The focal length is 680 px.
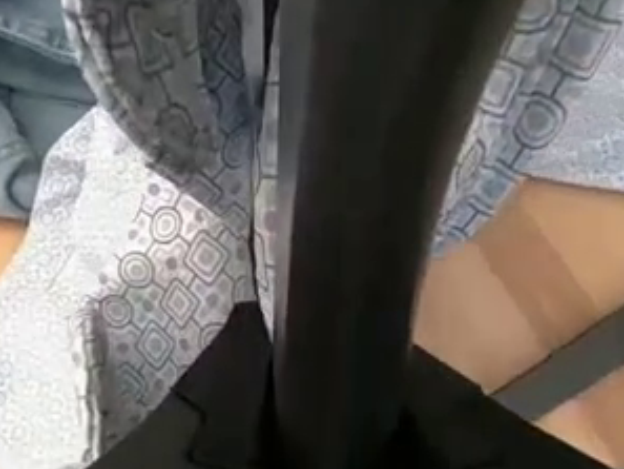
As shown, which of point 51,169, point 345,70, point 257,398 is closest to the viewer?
point 345,70

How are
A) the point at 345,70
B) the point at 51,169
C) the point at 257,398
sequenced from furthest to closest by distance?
the point at 51,169
the point at 257,398
the point at 345,70

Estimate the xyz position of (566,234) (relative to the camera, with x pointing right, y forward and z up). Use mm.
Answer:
(116, 327, 0)

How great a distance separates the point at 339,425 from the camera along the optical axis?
7.0 centimetres

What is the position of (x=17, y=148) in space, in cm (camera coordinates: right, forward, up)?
(-16.3, 35.9, 4.8)

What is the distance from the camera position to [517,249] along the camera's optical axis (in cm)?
32.6

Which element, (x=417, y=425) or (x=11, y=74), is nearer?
(x=417, y=425)

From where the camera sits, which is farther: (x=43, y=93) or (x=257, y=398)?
(x=43, y=93)

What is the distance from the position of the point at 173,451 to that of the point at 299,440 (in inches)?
0.63

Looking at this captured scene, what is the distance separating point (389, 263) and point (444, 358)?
25.8 centimetres

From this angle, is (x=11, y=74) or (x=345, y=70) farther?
(x=11, y=74)

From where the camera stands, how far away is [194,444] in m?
0.062

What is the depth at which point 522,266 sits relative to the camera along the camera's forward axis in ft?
1.060

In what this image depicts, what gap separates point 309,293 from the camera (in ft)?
0.208

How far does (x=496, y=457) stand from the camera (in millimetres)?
63

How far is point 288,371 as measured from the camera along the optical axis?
2.72 inches

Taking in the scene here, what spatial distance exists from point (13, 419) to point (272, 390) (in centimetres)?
27.7

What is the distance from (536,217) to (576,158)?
32 mm

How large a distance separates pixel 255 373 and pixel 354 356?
0.016 meters

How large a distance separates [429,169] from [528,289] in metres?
0.277

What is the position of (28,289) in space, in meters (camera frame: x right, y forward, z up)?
(-0.140, 0.321, -0.027)

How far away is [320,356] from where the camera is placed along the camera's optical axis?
0.217 feet

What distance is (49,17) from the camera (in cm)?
36.8
